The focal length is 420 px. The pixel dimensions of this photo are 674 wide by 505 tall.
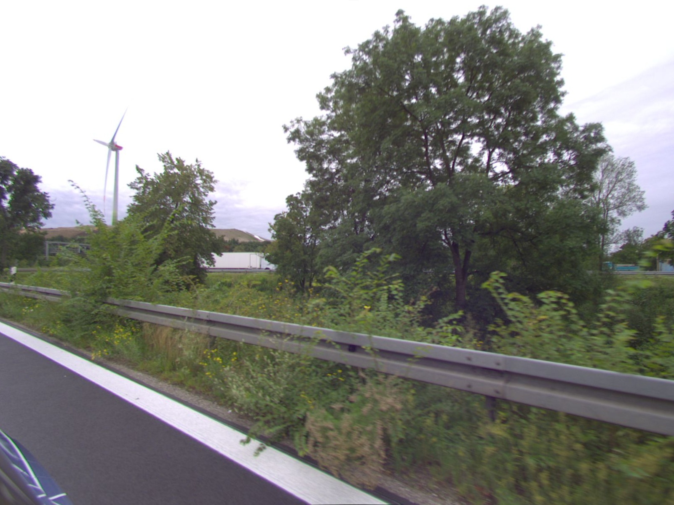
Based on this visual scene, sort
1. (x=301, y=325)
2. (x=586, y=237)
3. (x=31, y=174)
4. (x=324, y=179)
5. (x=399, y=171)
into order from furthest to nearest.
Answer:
1. (x=301, y=325)
2. (x=31, y=174)
3. (x=324, y=179)
4. (x=399, y=171)
5. (x=586, y=237)

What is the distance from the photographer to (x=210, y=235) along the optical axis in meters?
34.7

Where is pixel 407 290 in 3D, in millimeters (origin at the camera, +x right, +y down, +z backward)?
(2276, 1180, -13477)

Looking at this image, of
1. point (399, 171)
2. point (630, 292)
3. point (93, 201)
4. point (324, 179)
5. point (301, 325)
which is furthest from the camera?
point (301, 325)

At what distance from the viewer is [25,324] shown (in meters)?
9.82

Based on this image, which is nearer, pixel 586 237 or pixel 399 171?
pixel 586 237

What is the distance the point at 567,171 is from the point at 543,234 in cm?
224

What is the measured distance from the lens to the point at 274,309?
175ft

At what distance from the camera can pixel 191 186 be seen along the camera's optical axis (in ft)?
101

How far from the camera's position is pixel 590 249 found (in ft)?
43.3

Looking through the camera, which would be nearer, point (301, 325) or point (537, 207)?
point (537, 207)

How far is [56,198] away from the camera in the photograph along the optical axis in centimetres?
3971

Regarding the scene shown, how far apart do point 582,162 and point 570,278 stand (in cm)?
530

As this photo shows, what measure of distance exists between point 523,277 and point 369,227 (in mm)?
6296

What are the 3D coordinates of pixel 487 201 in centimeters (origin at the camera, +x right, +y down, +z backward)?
(513, -167, -1405)

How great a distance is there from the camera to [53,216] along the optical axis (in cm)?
3942

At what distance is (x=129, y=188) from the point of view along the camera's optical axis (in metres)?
32.4

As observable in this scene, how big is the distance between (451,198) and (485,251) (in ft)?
32.7

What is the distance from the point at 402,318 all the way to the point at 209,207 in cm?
2117

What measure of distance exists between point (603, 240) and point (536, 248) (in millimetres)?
2832

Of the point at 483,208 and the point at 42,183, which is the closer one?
the point at 483,208

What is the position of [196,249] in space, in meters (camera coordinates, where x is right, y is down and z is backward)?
(-11.22, -0.24, -34.42)

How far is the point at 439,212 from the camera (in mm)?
12130
